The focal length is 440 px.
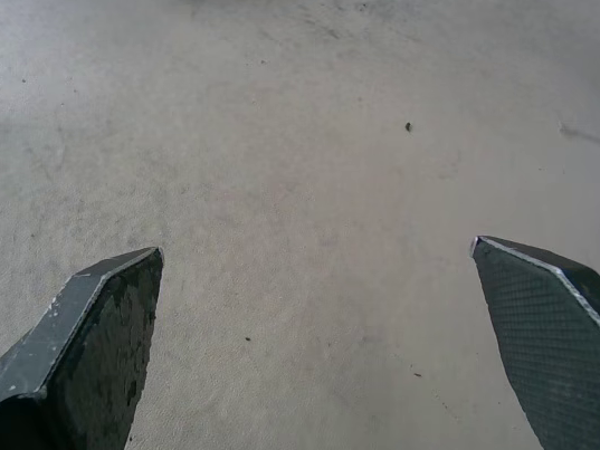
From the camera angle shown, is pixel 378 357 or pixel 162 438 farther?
pixel 378 357

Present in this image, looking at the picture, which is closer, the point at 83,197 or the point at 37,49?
the point at 83,197

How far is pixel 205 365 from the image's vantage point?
125 millimetres

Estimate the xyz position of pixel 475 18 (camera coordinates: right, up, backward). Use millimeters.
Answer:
(110, 130, -284)

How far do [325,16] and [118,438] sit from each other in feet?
0.778

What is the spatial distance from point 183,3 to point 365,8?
0.347ft

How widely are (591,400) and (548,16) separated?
1.046 feet

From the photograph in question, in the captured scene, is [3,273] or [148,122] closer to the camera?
[3,273]

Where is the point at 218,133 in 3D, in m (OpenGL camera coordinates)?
(-0.033, 0.037, -0.178)

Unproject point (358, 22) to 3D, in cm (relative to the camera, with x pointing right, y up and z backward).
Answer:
(3.2, 11.4, -25.1)

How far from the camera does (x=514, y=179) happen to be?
201 millimetres

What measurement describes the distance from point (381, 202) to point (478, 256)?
0.072m

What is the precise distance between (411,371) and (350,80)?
14.0cm

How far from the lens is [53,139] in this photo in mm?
159

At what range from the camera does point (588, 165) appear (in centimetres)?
21.9

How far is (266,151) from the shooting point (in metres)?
0.178

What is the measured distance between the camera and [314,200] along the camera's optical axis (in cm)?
16.9

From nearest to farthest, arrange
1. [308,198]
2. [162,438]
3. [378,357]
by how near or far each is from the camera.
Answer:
[162,438] < [378,357] < [308,198]

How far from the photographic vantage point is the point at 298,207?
0.166 m

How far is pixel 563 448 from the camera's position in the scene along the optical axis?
71 millimetres

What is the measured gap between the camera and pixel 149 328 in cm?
9.5

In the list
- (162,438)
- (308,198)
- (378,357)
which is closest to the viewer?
(162,438)

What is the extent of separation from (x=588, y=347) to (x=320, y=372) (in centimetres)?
7.9
